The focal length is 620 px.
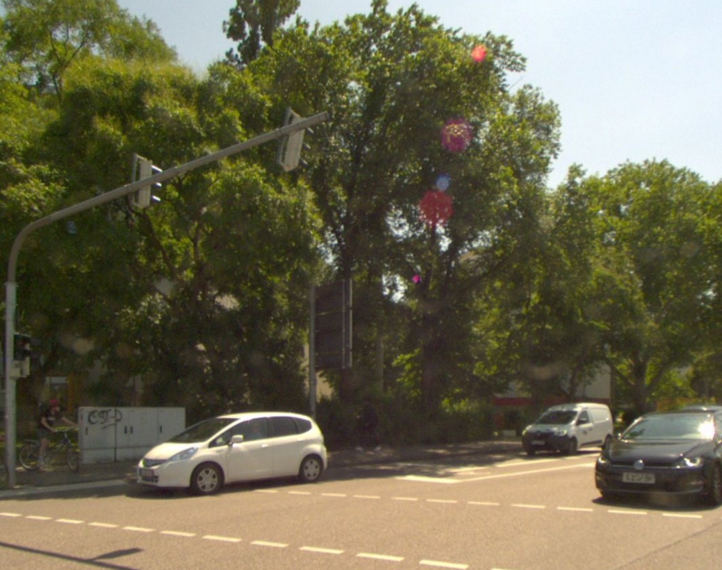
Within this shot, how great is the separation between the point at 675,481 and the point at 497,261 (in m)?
18.8

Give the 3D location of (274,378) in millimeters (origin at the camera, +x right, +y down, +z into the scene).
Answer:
(-2873, 3224, 20713)

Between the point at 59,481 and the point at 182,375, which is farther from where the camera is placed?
the point at 182,375

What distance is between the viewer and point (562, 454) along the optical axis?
2060 centimetres

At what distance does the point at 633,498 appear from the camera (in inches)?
392

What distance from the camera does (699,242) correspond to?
39.0m

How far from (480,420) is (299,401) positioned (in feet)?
30.9

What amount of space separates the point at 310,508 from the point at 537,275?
24640mm

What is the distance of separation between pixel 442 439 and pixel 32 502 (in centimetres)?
1666

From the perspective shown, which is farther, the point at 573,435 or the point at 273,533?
the point at 573,435

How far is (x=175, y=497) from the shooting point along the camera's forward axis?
35.5 feet

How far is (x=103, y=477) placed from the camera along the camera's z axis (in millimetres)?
14081

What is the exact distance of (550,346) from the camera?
3225 cm

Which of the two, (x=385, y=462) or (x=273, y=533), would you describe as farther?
(x=385, y=462)

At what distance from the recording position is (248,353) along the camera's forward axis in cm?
1895

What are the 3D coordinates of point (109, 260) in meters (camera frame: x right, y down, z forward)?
(-5.84, -0.47, 14.98)

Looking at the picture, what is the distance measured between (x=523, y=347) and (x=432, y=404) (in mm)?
7442

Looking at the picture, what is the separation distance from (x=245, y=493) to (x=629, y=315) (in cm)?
2891

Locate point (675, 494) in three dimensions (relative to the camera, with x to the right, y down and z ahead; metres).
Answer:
(4.89, 3.22, 8.91)

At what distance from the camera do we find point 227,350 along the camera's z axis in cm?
1935

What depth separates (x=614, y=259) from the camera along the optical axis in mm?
35229

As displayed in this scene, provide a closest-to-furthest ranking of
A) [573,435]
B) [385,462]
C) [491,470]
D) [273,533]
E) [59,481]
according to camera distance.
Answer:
[273,533], [59,481], [491,470], [385,462], [573,435]

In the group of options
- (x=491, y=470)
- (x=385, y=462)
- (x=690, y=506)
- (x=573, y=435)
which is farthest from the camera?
(x=573, y=435)
